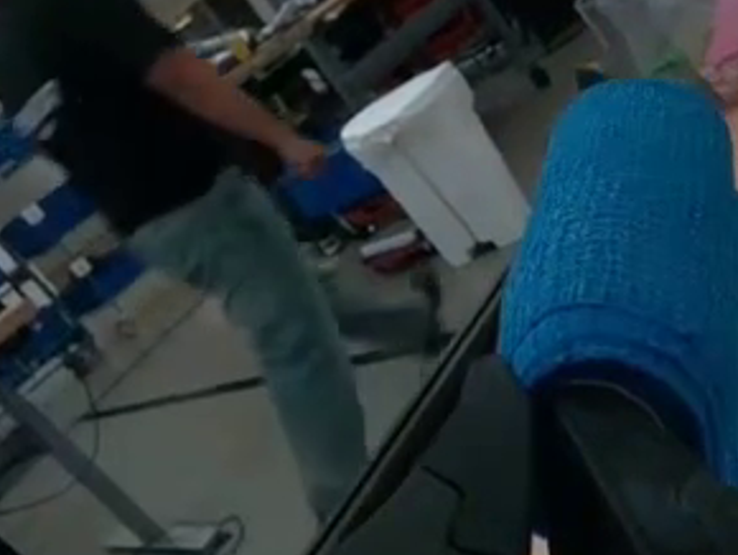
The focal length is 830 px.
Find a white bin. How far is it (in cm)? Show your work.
Position in the image: (418, 138)
Opposite edges: (394, 195), (492, 146)
Size in pixels = √((492 − 394)² + (195 − 146)²) = 110 px
True size ≈ 36.9 cm
Depth = focal length × true size / size in pixels = 830 × 36.9 / 110 = 278.4 cm
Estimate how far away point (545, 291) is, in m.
0.106
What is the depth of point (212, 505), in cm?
250.7
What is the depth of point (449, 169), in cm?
271.2
